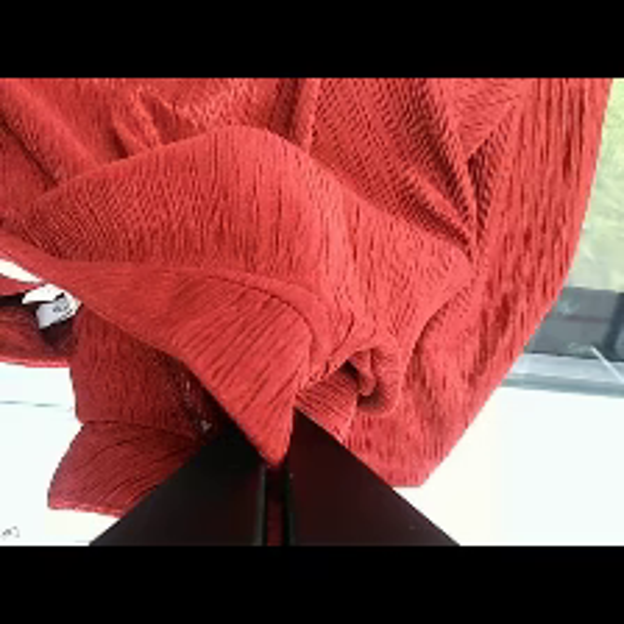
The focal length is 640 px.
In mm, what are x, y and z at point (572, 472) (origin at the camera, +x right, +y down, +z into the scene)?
(189, 81, 402)

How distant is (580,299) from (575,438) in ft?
0.293

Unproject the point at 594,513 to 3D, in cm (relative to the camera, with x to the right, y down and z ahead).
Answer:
(20.5, 10.9, 40.7)

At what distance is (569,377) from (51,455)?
12.53 inches

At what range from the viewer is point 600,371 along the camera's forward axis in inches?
15.50

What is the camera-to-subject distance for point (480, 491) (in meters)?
0.405

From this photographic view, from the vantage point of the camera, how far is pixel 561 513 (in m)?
0.408

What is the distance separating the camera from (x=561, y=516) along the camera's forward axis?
408 millimetres

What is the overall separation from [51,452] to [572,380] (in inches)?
12.58

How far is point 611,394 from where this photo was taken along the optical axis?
39.8 cm

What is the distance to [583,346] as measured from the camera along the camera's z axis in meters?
0.387

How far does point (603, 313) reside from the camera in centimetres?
37.7

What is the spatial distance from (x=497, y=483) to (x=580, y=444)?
2.22 inches

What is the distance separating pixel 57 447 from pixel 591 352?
326 millimetres

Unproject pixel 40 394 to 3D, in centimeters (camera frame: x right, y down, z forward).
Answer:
(-13.1, 2.9, 36.4)

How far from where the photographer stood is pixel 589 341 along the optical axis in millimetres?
385

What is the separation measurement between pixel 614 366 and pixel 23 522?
0.376 metres

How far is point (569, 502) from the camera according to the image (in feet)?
1.334
